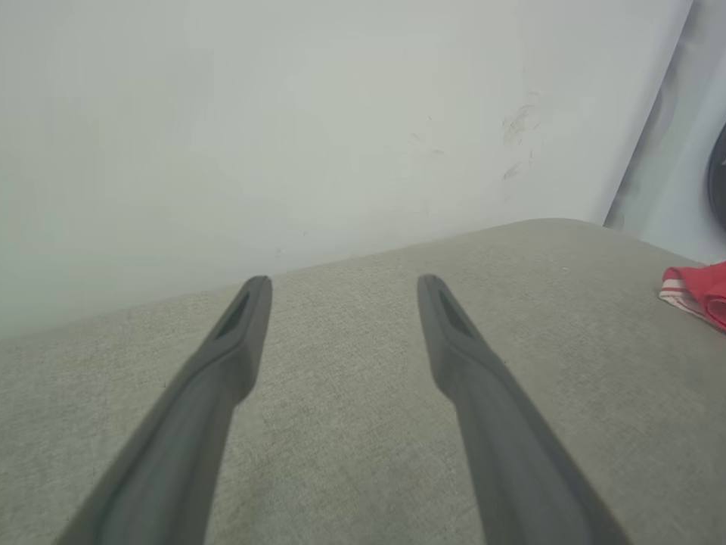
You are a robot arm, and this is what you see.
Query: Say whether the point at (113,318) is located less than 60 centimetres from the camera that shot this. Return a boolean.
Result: True
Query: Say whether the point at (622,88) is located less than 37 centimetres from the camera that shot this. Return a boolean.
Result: False
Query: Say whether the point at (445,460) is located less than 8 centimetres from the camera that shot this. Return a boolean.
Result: False
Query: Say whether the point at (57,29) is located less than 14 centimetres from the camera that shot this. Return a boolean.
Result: False
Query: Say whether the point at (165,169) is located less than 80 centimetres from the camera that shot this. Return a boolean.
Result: True
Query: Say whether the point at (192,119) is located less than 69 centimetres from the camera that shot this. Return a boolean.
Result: True
